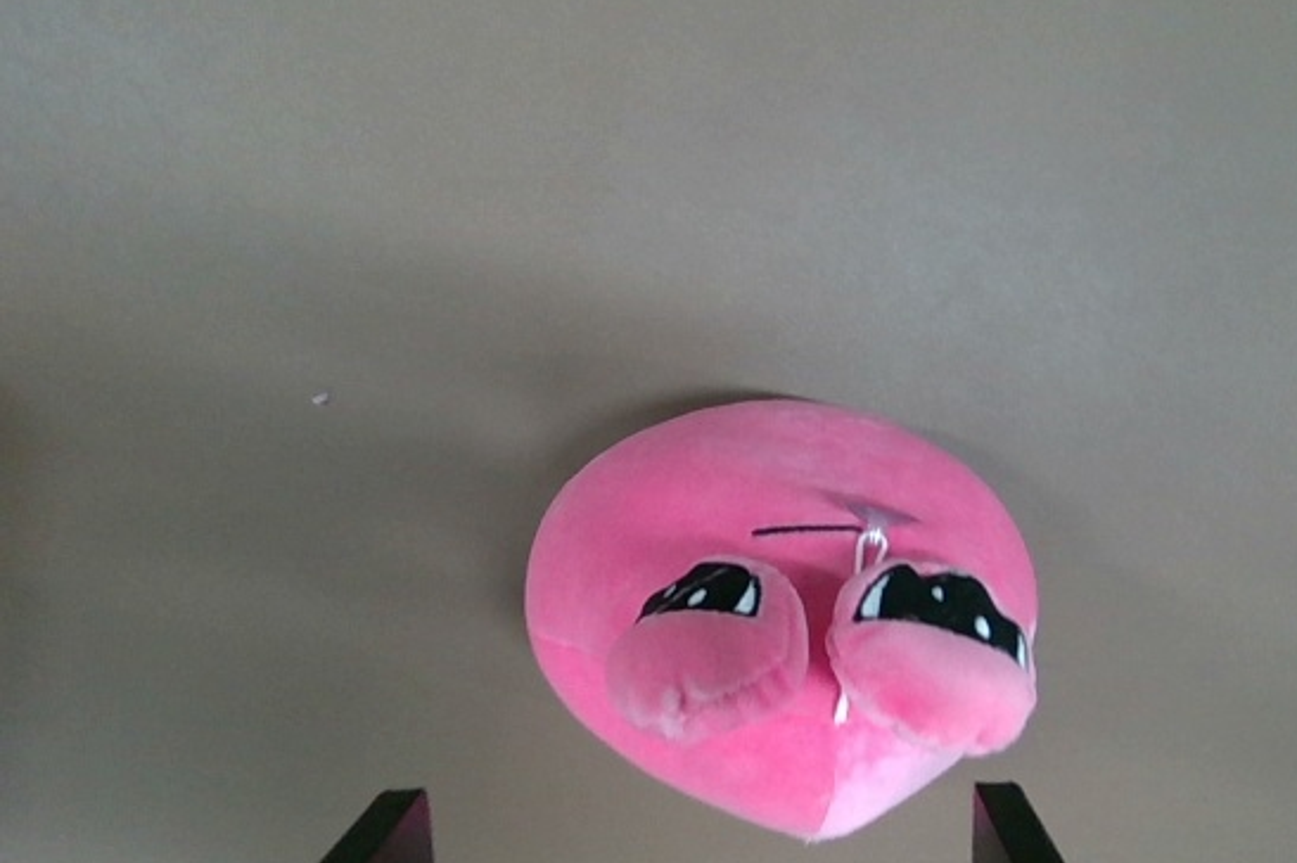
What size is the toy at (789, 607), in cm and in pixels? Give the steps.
Physical size: about 16.4 cm
Edge pixels: (586, 722), (991, 494)
Apparent size = sqrt((991 - 586)^2 + (722 - 494)^2) = 465 px
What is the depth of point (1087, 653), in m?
0.42
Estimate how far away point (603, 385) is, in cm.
39.4
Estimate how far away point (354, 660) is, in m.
0.42
